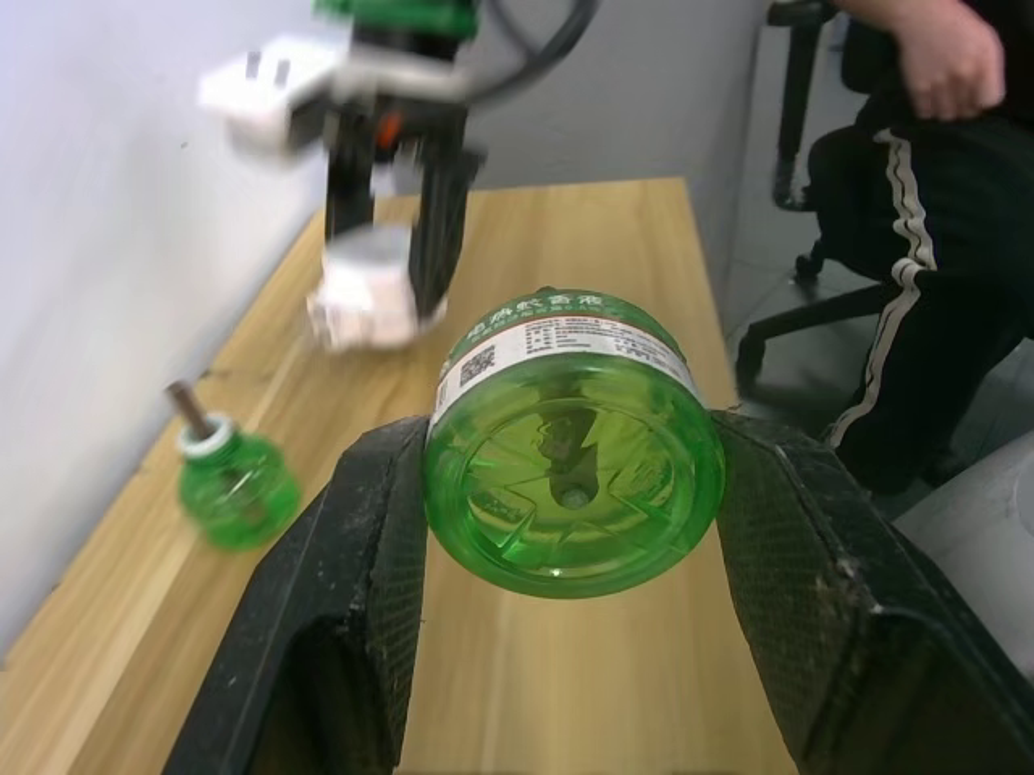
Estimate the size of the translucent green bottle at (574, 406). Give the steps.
Physical span ≈ 4.7 cm
Opposite edges: (574, 291), (574, 596)
Span in the image = 596 − 291 = 305 px
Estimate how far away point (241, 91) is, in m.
0.227
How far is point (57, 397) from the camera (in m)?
0.276
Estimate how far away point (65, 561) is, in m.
0.276
